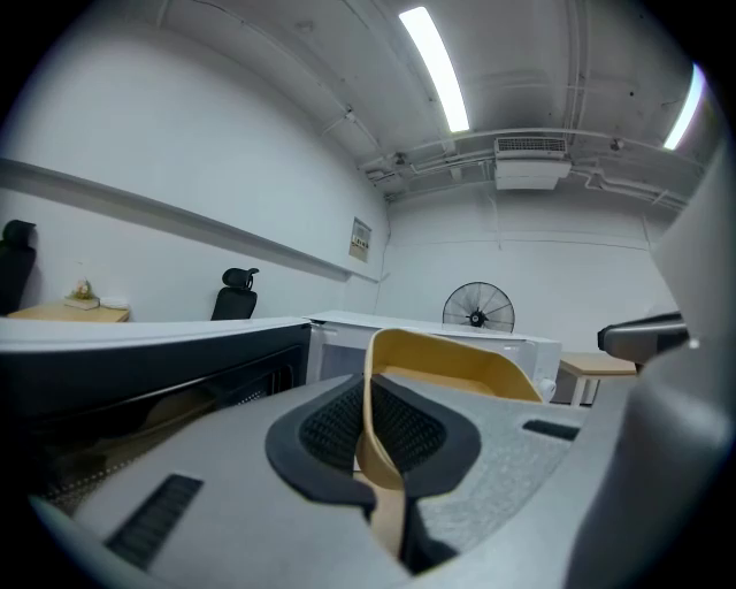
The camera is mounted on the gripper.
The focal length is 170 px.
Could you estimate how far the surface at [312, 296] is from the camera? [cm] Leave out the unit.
202.1
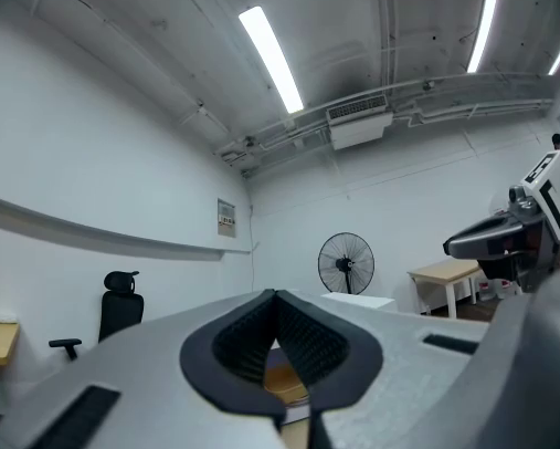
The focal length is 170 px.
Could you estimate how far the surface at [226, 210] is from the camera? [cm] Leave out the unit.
264.3
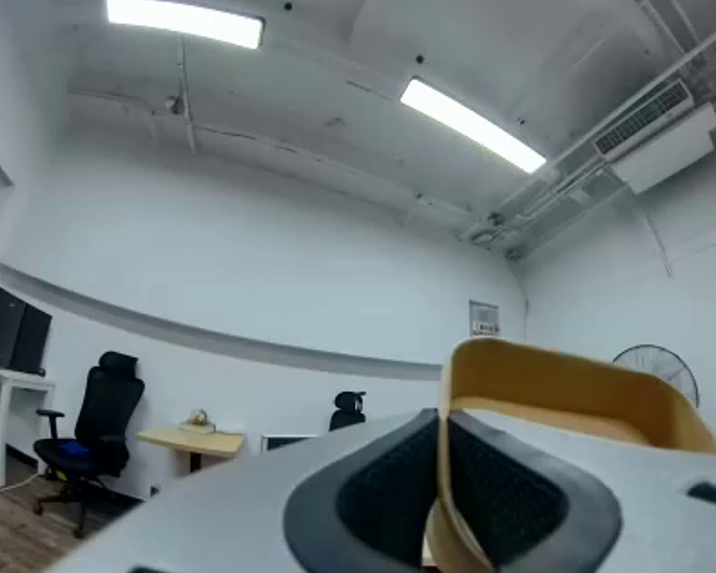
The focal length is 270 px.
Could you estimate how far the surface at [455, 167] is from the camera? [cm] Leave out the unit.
257.6
